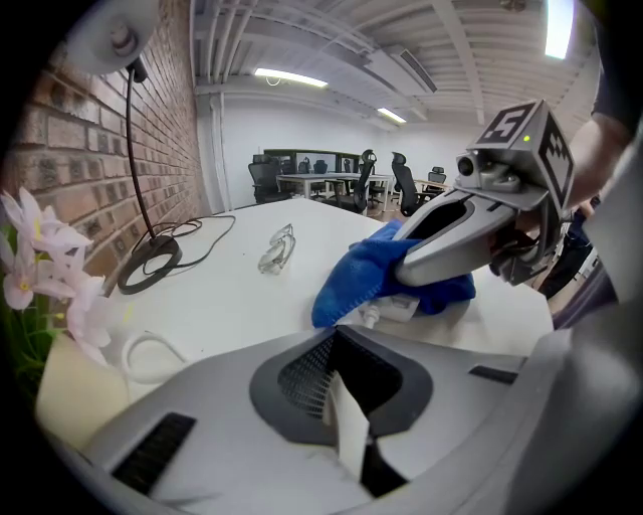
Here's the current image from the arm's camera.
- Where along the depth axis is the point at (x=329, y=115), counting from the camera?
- 327.0cm.
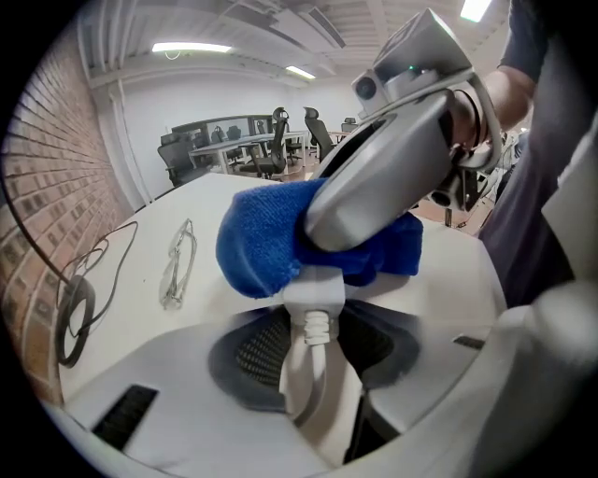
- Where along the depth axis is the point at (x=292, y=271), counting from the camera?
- 7.4cm.
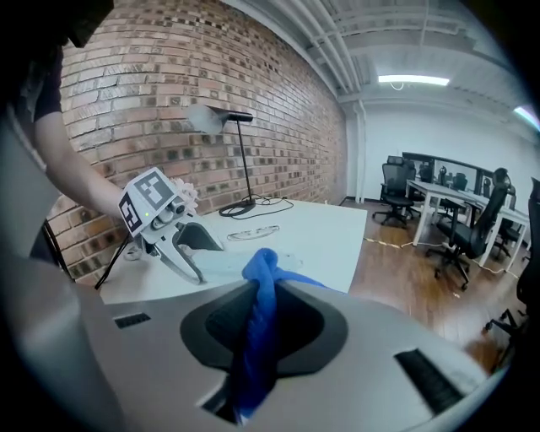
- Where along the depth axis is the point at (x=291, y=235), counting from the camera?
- 33.6cm.
